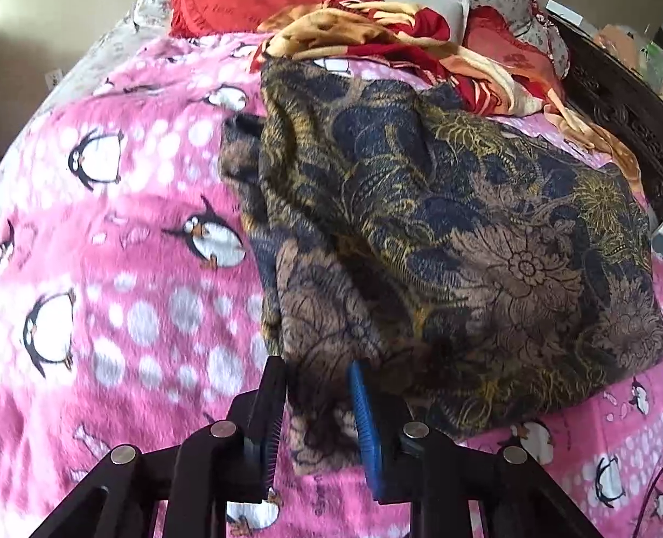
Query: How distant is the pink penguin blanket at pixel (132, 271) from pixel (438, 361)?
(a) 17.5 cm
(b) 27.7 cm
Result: (a)
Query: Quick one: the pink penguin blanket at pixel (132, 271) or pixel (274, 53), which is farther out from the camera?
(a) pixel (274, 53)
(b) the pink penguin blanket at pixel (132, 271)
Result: (a)
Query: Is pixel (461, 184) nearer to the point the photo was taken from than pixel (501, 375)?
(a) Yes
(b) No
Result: (b)
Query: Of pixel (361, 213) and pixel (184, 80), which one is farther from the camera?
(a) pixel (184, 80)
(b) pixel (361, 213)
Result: (a)
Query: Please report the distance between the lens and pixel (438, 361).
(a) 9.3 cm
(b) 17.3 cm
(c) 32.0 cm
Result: (b)
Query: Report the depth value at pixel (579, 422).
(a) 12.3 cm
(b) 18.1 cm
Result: (b)
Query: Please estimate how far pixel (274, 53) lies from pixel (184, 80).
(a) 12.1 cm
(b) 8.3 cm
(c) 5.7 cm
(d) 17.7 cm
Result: (a)
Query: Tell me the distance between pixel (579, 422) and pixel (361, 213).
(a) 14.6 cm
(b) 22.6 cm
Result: (b)
